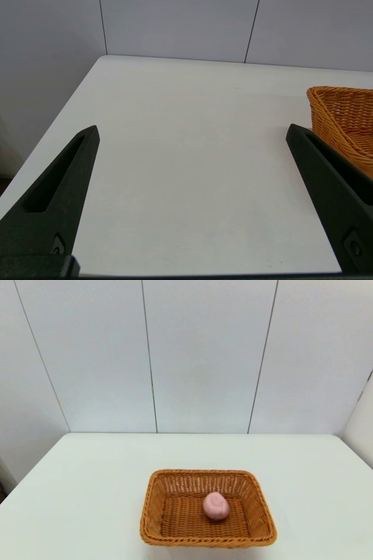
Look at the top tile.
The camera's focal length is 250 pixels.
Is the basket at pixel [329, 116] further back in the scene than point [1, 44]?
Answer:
no
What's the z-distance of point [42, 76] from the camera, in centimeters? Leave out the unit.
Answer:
77.0
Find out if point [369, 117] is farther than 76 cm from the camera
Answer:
no
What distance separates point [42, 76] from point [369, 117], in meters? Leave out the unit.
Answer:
0.859
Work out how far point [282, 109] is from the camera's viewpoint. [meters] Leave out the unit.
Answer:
0.555
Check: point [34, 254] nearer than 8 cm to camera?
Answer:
yes
